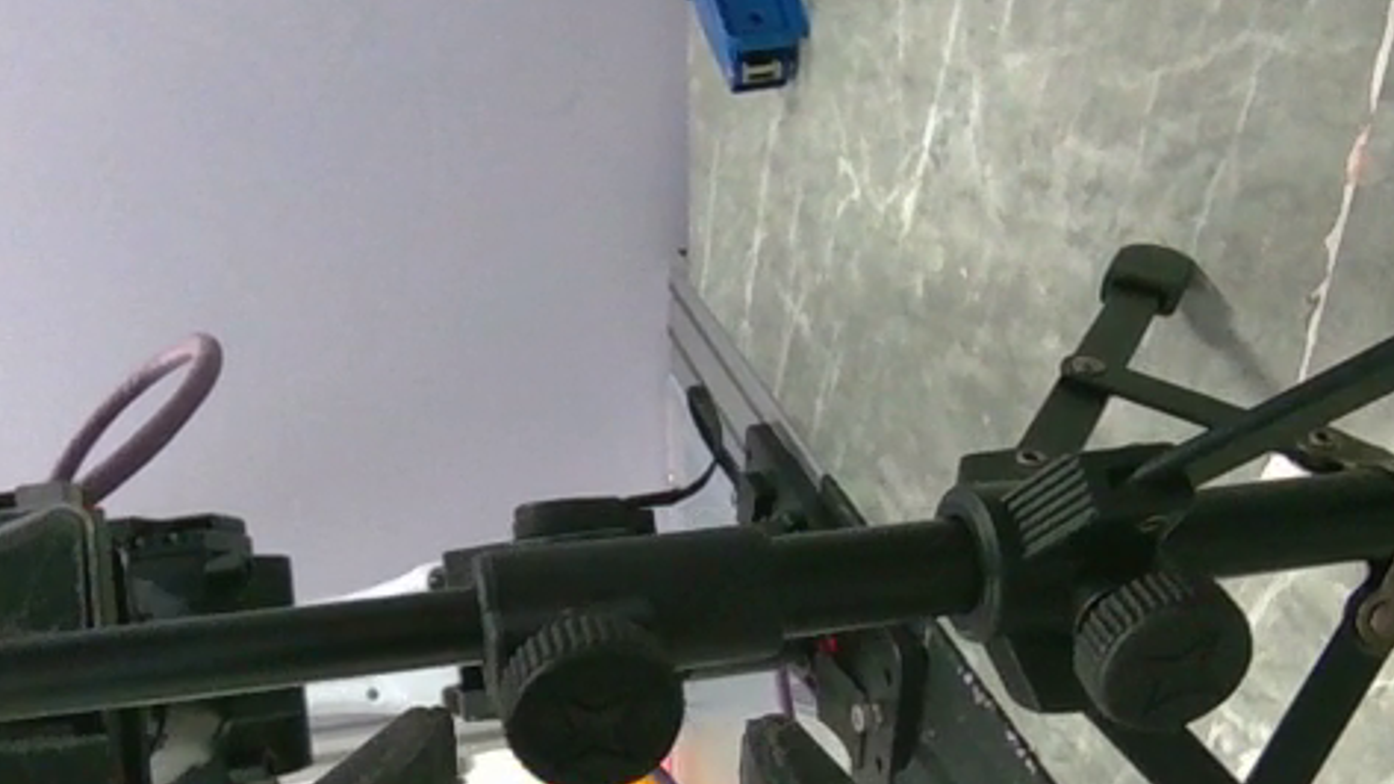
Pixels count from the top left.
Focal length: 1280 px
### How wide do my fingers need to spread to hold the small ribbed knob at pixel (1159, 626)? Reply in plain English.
Close to 2.1 centimeters.

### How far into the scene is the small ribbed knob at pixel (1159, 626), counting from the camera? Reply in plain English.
16.1 centimeters from the camera.

